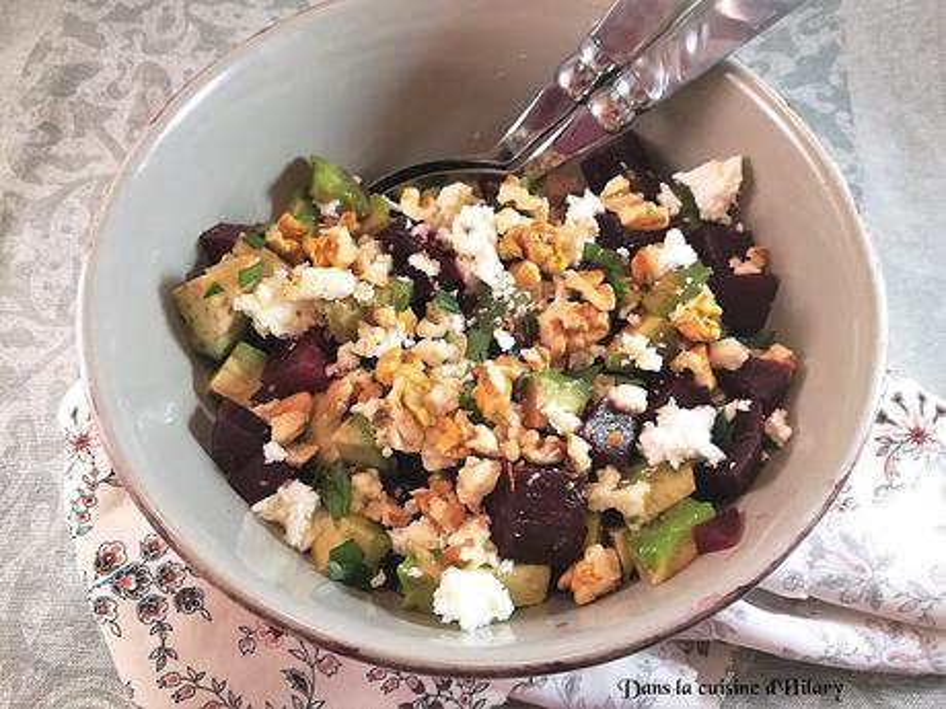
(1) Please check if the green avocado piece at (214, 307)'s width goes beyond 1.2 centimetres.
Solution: yep
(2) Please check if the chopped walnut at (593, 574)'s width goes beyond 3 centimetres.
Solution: nope
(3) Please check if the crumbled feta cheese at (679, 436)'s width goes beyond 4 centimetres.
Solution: nope
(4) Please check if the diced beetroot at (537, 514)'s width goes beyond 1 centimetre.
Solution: yep
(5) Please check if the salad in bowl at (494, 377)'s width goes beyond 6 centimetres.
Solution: yep
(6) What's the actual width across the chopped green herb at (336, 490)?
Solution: 0.7 centimetres
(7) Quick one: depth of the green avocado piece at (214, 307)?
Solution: 41.5 centimetres
